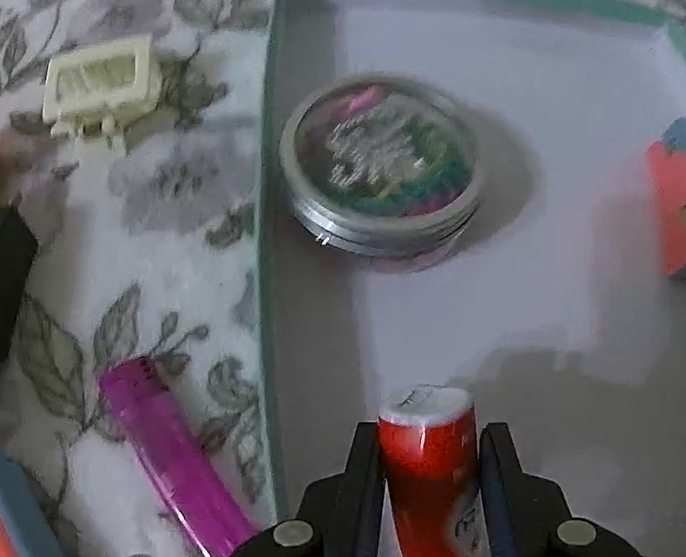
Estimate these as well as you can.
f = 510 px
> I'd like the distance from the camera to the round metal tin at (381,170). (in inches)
6.4in
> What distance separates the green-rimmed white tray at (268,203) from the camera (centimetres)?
16.0cm
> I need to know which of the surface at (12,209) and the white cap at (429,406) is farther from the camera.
The surface at (12,209)
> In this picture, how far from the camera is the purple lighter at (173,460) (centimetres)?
14.1cm
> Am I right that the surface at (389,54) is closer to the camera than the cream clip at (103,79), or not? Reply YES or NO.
NO
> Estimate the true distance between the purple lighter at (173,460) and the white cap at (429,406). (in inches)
3.3in
